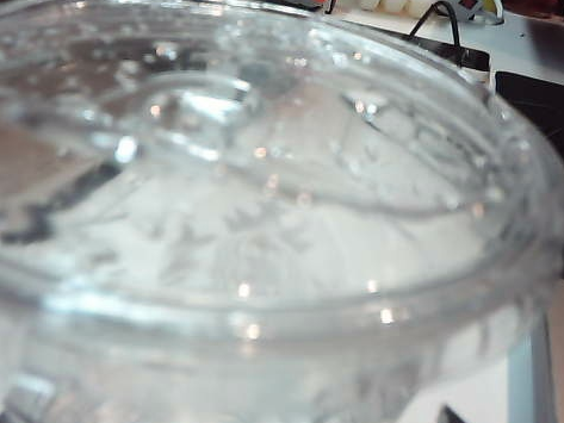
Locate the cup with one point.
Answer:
[231, 224]

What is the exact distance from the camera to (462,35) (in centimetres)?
63.9

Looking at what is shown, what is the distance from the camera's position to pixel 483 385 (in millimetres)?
199

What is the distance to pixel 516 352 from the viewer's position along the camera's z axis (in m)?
0.211

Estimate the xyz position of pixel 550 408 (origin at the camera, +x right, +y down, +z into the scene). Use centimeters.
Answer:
(8.3, 6.1, 16.8)

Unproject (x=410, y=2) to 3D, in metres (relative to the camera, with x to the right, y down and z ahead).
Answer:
(0.154, -0.250, 0.655)

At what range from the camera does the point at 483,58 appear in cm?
53.1

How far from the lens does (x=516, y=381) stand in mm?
196

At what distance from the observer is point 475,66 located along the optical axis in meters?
0.512

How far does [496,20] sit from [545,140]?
0.396m

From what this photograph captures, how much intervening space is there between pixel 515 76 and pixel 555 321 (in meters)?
0.378

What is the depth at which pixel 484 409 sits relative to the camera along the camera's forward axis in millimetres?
189

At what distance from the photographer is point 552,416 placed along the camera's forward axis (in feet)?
0.542
